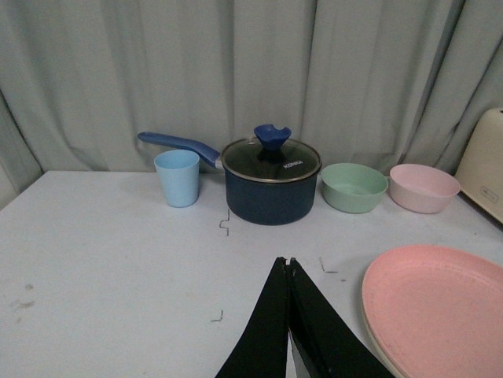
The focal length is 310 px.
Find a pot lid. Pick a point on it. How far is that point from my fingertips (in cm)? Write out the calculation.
Where the fingertips would meet: pixel (279, 259), depth ~ 10.2 cm
Pot lid: pixel (294, 161), depth ~ 51.3 cm
Forward = object depth - fingertip depth = 51.3 - 10.2 = 41.1 cm
Right of the fingertips ~ 6.1 cm
Down from the fingertips ~ -7.3 cm
Distance = sqrt(forward**2 + right**2 + down**2) = sqrt(41.1**2 + 6.1**2 + (-7.3)**2) = 42.2 cm
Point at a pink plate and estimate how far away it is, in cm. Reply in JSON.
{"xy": [434, 297], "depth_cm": 39.0}
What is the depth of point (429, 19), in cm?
47.9
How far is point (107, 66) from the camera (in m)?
0.513
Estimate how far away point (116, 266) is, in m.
0.442
